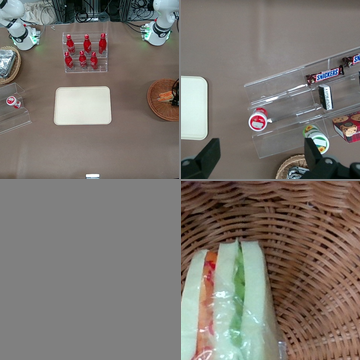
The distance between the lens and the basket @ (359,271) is 19.9 centimeters.
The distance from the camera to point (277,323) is 19.7 centimeters.
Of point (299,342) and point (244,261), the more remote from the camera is point (299,342).
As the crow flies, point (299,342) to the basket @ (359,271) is 6.0 centimeters.
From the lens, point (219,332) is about 14.7 centimeters away.
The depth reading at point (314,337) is 20.7 centimeters.
